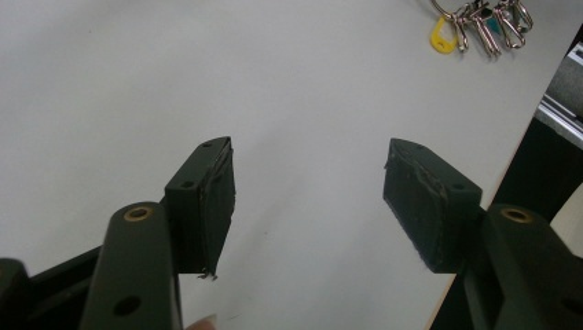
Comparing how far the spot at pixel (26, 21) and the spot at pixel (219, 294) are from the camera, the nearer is the spot at pixel (219, 294).
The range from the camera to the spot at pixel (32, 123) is 16.7 cm.
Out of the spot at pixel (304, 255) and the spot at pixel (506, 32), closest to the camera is the spot at pixel (304, 255).
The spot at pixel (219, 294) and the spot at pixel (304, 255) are 5.0 cm apart.
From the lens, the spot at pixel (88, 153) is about 16.6 cm away.
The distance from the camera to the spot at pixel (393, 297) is 16.8 cm.
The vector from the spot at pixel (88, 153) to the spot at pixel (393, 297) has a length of 19.1 cm.
